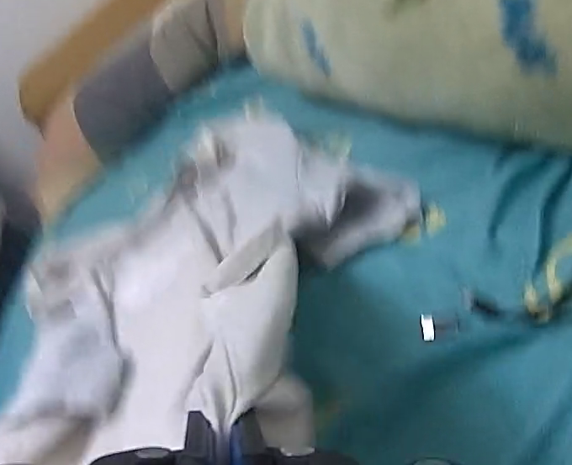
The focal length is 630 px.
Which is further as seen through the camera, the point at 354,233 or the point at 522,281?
the point at 354,233

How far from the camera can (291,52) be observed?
58.2 cm

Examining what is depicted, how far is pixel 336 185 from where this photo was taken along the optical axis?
551 millimetres

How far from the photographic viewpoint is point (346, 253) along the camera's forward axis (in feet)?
1.609

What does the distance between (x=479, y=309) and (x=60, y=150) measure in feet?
2.678

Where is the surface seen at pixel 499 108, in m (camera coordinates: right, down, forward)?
(0.144, -0.085, 0.400)

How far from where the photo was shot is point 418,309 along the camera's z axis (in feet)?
1.354

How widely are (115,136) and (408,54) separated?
0.636 m

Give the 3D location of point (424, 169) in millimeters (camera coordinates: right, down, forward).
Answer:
(115, -53, 509)

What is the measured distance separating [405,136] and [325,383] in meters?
0.250

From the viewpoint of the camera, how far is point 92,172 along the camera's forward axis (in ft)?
3.204

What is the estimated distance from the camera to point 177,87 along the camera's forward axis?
95.1 cm

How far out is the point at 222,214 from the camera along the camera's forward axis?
0.609 meters

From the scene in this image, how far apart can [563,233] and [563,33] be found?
125mm

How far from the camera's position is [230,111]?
2.750 feet

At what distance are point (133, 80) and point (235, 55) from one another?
175 mm

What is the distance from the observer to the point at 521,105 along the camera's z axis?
15.04 inches

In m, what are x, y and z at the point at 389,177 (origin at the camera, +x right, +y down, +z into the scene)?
(0.088, -0.047, 0.524)

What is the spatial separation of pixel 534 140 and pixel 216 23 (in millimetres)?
635

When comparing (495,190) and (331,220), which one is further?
(331,220)
